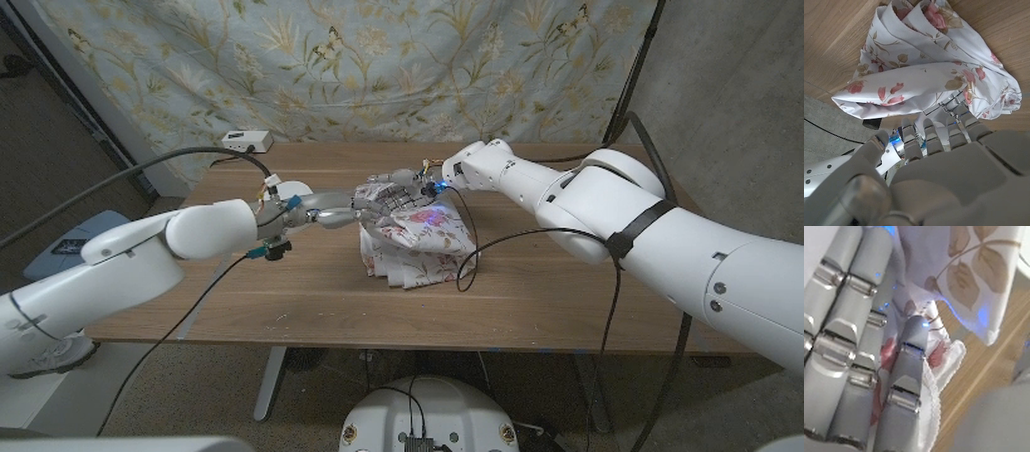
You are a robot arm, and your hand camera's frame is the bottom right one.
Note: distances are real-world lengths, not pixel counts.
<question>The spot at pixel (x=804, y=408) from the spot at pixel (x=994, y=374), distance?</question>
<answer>459 millimetres.</answer>
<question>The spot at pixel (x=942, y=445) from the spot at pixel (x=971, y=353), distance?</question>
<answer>117 millimetres.</answer>
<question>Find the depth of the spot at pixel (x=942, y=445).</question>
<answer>382 millimetres.</answer>
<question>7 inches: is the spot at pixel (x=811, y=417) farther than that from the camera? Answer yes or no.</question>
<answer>No.</answer>
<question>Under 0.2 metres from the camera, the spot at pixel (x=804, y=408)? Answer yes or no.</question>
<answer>Yes.</answer>
